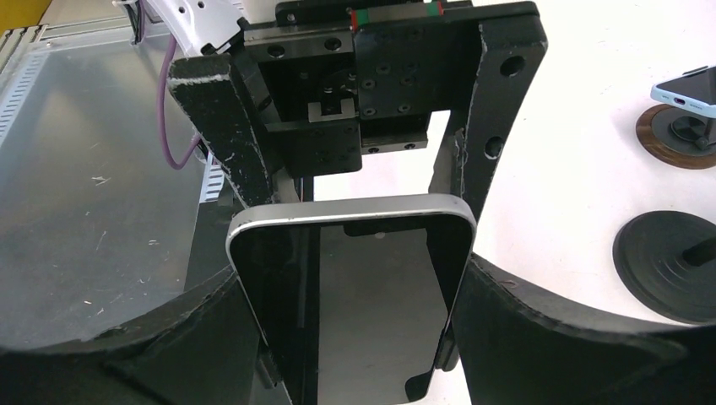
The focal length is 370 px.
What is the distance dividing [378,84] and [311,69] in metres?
0.025

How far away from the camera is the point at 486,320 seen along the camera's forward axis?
0.098 meters

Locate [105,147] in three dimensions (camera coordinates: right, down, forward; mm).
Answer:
(-362, -84, 518)

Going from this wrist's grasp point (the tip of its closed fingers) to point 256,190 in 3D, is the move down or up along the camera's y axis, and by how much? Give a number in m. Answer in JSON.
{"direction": "up", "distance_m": 0.024}

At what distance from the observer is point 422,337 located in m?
0.141

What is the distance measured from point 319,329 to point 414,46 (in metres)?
0.104

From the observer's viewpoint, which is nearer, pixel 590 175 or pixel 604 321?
pixel 604 321

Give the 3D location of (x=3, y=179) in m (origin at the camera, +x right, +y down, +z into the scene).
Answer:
(-0.499, -0.037, 0.508)

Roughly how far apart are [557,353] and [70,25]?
92.3 centimetres

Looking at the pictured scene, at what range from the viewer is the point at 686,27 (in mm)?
510

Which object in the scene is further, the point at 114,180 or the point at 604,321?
the point at 114,180

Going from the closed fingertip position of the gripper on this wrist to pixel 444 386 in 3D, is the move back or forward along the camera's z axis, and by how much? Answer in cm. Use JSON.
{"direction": "forward", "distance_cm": 17.7}

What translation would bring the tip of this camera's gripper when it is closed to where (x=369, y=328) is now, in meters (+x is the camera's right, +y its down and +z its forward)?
(0.005, 0.028, -0.015)

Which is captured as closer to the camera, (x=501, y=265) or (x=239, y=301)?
(x=239, y=301)

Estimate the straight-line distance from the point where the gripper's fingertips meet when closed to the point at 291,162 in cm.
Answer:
4.5

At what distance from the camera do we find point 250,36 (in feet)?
0.395

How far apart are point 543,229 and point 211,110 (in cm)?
37.2

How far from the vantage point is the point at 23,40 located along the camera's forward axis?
2.209 feet

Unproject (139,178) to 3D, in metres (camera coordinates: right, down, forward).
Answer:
(-0.292, -0.036, 0.483)

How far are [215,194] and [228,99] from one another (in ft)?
1.215

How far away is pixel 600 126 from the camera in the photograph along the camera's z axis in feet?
1.460

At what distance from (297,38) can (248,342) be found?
10.2 cm

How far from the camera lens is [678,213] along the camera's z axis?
369 mm

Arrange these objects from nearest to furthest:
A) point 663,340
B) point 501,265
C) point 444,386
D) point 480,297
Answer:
point 663,340 < point 480,297 < point 444,386 < point 501,265

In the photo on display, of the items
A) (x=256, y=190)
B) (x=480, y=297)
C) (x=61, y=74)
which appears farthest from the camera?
(x=61, y=74)

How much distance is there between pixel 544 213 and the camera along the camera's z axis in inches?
15.70

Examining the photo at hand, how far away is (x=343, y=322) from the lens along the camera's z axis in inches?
5.15
